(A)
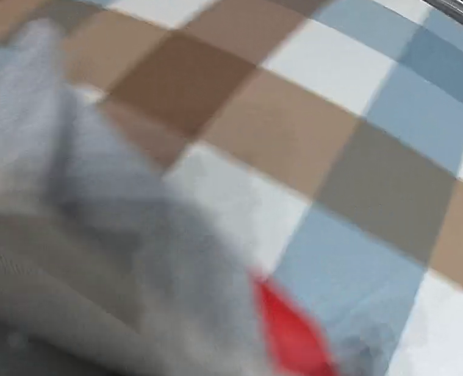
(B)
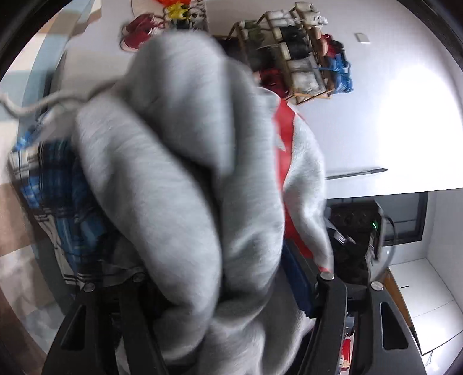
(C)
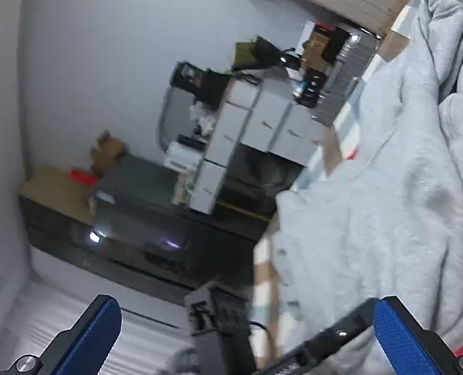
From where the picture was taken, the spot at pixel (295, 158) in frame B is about 4.9 in away.
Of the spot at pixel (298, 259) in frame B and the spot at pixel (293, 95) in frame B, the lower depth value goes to the spot at pixel (298, 259) in frame B.
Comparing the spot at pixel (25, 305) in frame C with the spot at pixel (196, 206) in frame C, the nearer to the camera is the spot at pixel (196, 206) in frame C.
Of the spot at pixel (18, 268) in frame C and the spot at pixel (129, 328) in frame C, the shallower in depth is the spot at pixel (18, 268) in frame C.
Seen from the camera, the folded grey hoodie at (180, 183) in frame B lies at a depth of 2.9 in.
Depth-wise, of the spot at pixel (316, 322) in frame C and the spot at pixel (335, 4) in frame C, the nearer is the spot at pixel (316, 322) in frame C.
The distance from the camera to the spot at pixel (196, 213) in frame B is 2.9 in.
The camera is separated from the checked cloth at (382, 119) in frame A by 7.8 in.
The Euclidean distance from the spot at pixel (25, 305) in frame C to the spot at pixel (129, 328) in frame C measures 49.3 in.
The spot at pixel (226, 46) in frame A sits 8.6 in from the camera.
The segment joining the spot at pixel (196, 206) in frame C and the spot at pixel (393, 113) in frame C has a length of 69.1 in.
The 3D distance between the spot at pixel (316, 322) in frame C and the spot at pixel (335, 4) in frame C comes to 51.8 in.
